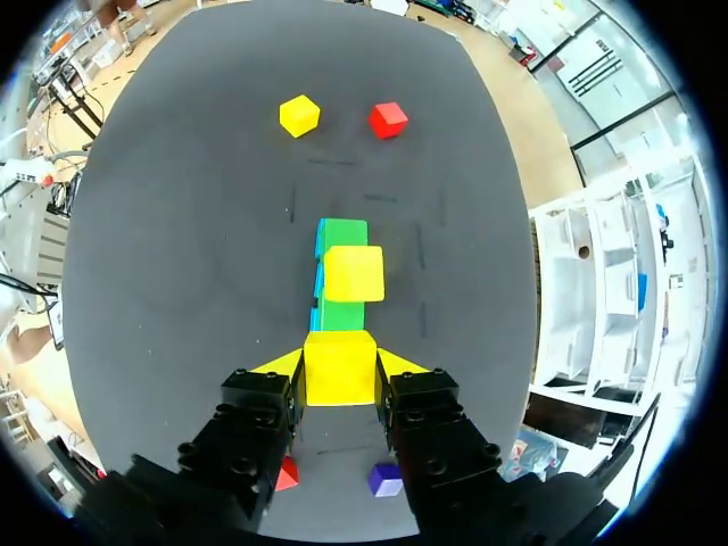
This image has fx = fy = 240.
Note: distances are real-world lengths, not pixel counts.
how far away is the spot at [254, 253] from the spot at [433, 204]
Answer:
19.6 cm
Camera-to-spot at [515, 109] range?
Answer:
144.2 cm
Does the spot at [395, 330] lie beyond 44 cm of the camera?
Answer:
no
Determine whether the spot at [254, 253] is positioned at a distance of less than 16 cm from the camera.
Answer:
no
Depth estimate for the spot at [433, 204], please.
Answer:
25.3 cm
what is distance between the spot at [515, 109] and the spot at [342, 419]
Answer:
252.1 cm
